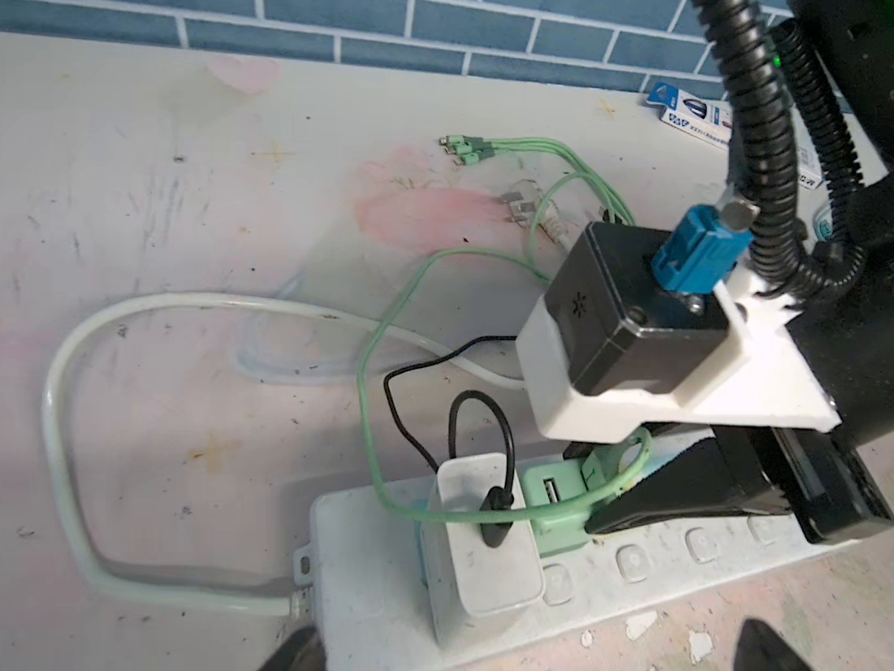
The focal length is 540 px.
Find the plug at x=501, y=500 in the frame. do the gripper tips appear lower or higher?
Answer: lower
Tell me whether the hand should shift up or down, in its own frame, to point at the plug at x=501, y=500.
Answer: down
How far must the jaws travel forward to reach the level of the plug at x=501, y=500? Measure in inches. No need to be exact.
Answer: approx. 4in
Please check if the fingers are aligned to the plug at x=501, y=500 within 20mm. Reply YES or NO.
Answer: NO
